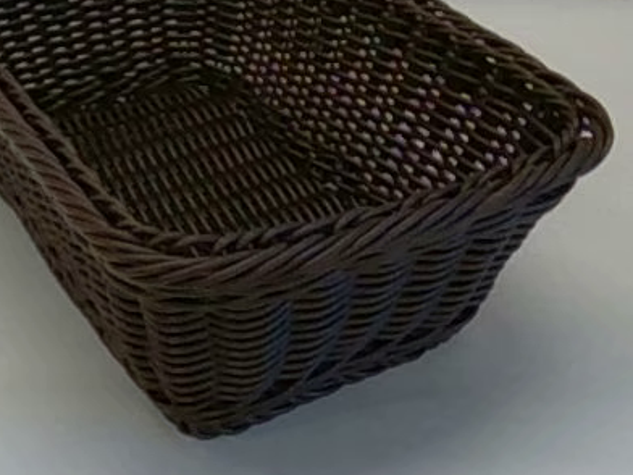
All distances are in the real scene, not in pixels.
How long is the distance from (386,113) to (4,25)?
0.623ft

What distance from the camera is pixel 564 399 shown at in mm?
381

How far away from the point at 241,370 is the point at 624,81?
1.178 ft

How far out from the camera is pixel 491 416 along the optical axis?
14.66 inches

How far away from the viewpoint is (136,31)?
54.8cm

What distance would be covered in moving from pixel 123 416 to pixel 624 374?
18.7 cm

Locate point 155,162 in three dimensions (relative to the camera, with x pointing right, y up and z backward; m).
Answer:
(-0.077, 0.035, -0.498)

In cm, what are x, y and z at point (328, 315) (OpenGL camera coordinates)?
(0.3, -2.6, -33.4)

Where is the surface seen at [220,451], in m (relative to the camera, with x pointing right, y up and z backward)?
(-0.033, -0.074, -0.351)

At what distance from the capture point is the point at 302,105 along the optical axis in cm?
51.5

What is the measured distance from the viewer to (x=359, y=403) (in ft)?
1.229

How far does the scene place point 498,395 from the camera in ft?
1.249

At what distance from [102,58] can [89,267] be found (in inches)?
9.17

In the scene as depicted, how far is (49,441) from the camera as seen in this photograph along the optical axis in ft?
1.155

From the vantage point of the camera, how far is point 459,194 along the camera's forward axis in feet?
1.075

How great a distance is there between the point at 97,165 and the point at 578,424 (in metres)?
0.252

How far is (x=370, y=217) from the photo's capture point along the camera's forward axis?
0.314 metres
